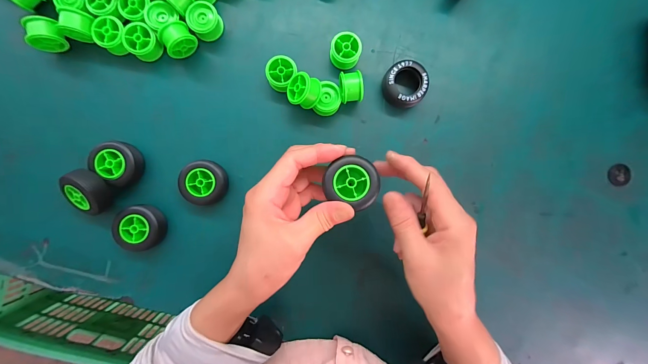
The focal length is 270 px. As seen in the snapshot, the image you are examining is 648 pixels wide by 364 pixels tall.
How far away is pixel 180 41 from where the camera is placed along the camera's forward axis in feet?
0.949

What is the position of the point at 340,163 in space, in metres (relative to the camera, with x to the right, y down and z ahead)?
(0.014, -0.016, 0.237)

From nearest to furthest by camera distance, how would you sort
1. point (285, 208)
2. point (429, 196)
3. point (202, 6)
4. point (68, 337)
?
point (429, 196)
point (285, 208)
point (202, 6)
point (68, 337)

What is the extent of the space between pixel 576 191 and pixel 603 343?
0.189 meters

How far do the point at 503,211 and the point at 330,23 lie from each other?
12.28 inches

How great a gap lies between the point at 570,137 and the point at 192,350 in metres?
0.472

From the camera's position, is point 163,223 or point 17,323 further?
point 17,323

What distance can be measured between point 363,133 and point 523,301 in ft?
0.937

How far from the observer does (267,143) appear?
32.2cm

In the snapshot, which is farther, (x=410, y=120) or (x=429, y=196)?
(x=410, y=120)

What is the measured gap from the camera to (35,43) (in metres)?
0.286

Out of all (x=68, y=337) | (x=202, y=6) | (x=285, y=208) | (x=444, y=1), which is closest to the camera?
(x=285, y=208)

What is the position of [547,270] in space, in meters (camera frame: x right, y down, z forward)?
(0.277, 0.109, 0.339)

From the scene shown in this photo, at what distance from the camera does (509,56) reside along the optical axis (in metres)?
0.330

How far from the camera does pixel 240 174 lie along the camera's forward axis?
0.318m

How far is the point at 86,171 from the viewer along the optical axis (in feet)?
0.937

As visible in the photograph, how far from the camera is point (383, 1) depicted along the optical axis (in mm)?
324

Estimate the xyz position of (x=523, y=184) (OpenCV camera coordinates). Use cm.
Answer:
(24.9, 0.3, 34.0)

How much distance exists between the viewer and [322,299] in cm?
32.5

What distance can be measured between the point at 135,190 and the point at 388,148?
296 mm

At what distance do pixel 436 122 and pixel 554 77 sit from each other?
6.28 inches

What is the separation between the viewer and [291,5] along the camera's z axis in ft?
1.060
